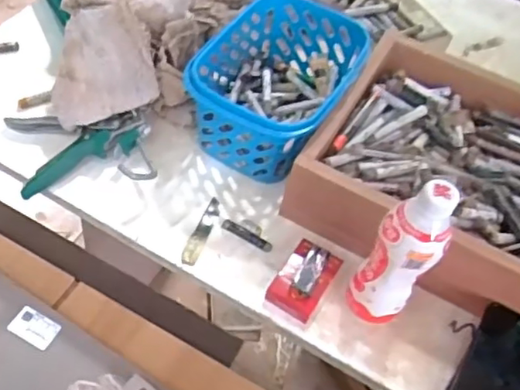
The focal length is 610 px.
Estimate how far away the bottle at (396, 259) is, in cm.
61.6
